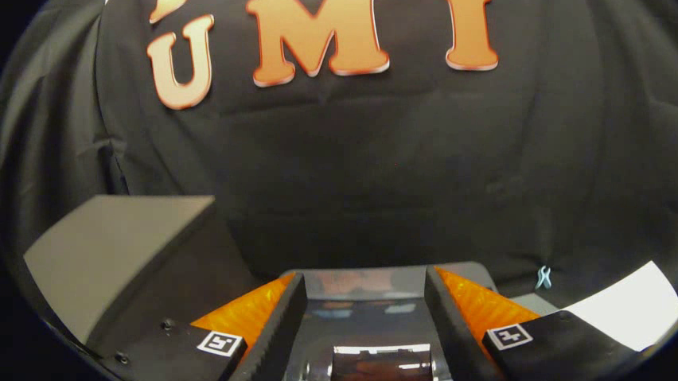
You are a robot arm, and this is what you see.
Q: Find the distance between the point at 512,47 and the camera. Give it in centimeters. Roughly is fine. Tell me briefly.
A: The z-distance from the camera to the point at 512,47 is 51 centimeters.
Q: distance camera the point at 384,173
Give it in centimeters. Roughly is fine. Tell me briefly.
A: The distance between the lens and the point at 384,173 is 76 centimeters.
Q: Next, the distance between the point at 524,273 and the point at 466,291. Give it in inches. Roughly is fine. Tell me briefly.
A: The distance from the point at 524,273 to the point at 466,291 is 52 inches.
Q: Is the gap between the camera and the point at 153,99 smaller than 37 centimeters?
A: no
